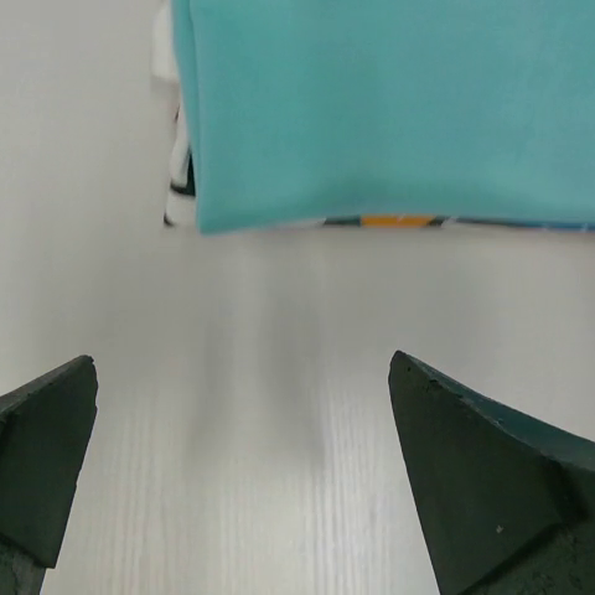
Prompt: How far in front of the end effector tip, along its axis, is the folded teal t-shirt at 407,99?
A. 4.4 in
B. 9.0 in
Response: A

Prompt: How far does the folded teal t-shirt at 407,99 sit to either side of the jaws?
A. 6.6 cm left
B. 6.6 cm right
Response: B

